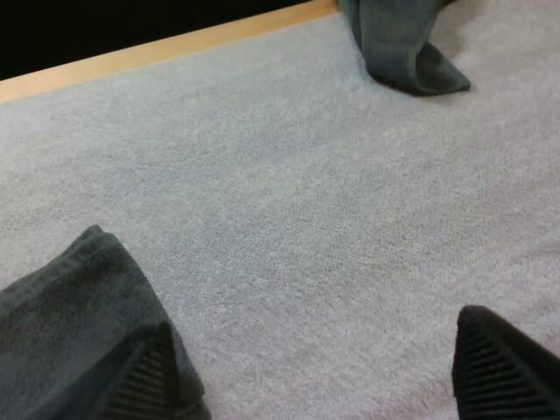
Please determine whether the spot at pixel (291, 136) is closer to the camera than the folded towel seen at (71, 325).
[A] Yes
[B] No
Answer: [B] No
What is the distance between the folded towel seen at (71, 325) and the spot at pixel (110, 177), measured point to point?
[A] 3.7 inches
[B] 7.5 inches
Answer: [B] 7.5 inches
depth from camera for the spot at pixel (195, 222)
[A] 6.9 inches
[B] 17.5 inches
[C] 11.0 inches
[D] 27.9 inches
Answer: [B] 17.5 inches
